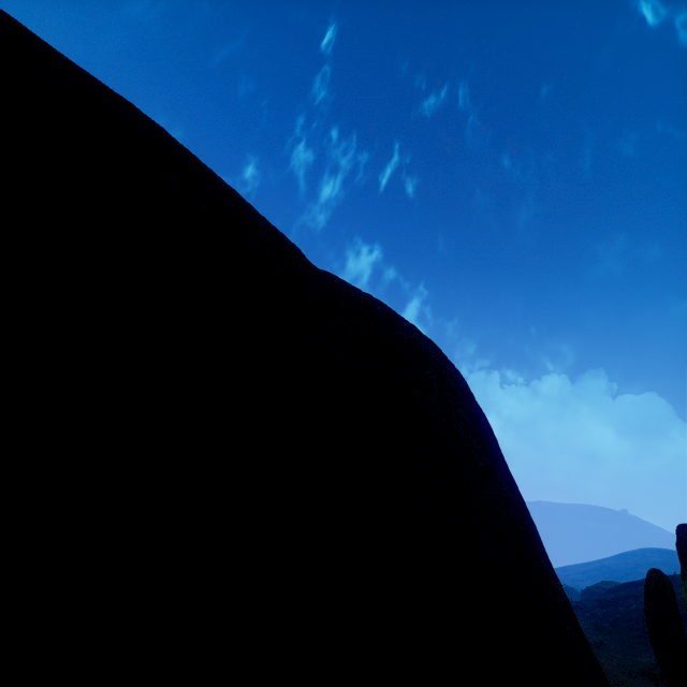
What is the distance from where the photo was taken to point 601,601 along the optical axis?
27547 mm

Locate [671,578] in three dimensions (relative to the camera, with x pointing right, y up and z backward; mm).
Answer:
(27626, -19759, -28938)

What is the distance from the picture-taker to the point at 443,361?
13.2 ft

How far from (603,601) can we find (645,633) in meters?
8.42

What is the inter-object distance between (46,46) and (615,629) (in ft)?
111

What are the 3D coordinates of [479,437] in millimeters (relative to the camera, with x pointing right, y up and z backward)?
(1273, -881, -3221)

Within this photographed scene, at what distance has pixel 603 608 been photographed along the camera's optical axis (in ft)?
85.8

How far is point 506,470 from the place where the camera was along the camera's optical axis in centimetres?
333

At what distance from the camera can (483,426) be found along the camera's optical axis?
11.5 feet

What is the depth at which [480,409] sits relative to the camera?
12.4ft

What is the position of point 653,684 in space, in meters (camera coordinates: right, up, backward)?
(10.62, -11.69, -11.78)

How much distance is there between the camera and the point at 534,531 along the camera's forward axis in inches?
122

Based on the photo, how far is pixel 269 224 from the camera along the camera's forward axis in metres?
2.21

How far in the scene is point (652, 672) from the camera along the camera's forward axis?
12.8 metres
